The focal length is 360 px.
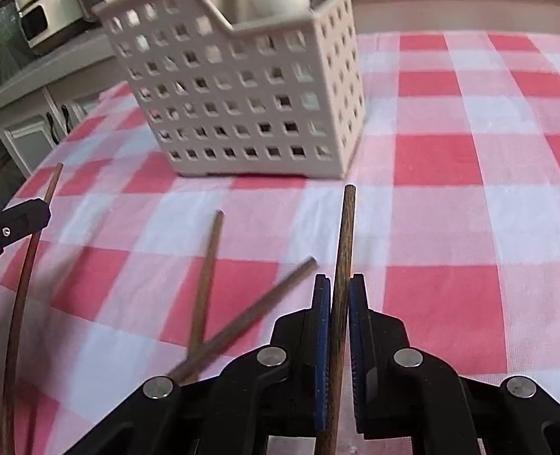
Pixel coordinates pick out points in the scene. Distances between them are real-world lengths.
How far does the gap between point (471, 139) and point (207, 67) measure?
0.594ft

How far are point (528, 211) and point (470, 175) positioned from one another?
0.149ft

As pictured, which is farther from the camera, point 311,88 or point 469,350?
point 311,88

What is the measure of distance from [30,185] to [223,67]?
361mm

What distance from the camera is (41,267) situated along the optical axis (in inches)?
10.20

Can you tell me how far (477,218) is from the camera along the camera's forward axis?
0.577 feet

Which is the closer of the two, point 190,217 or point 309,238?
point 309,238

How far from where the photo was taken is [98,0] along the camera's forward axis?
2.144 feet

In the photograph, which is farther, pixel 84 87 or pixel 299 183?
pixel 84 87

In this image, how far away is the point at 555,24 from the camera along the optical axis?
0.307 meters

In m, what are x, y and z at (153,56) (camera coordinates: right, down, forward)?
(-0.083, -0.104, 0.200)

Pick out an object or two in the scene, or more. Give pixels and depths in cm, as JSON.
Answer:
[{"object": "beige perforated utensil basket", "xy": [248, 87], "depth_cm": 19.5}]

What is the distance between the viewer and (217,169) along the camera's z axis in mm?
259

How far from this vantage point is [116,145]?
374 mm

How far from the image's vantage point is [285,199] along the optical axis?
0.757ft

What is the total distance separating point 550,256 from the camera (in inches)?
5.70

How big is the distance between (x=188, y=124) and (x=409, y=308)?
0.180m

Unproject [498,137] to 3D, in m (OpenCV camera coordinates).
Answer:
(0.152, -0.062, 0.215)
